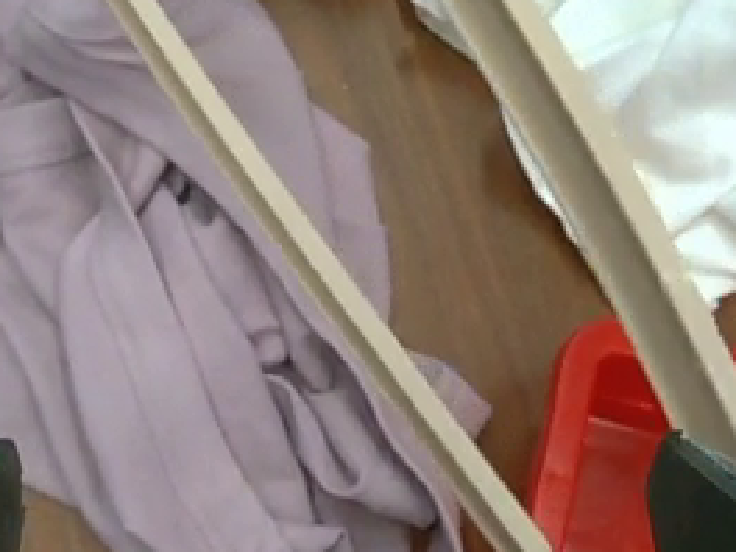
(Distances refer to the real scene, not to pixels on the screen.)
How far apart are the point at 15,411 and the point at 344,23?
22.3 cm

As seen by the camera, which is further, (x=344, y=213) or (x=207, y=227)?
(x=344, y=213)

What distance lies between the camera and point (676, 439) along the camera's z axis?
5.60 inches

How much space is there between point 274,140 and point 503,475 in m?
0.16

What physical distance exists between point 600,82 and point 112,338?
21.7cm

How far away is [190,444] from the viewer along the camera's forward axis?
0.40 metres

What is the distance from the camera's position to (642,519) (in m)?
0.44

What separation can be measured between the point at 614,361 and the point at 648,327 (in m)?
0.20

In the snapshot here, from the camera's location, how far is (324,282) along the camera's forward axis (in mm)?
273

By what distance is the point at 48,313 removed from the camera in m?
0.42

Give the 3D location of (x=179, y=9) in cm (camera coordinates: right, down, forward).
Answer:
(-7.2, -10.2, 42.5)

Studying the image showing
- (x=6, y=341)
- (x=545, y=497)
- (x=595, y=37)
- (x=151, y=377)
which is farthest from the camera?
(x=595, y=37)

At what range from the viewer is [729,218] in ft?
1.51

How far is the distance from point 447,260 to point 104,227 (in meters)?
0.14

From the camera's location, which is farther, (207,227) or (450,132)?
(450,132)

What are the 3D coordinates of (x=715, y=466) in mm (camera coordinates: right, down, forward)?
(41, 22, 129)

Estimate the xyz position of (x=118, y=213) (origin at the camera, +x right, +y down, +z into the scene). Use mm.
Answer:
(-94, -23, 411)

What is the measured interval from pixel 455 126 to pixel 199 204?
124 millimetres

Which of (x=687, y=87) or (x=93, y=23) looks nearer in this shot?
(x=93, y=23)

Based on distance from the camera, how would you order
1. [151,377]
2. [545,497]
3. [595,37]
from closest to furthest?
[545,497] → [151,377] → [595,37]

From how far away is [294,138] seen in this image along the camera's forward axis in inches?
17.24

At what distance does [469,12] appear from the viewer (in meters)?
0.20

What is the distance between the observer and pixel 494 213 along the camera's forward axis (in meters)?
0.48
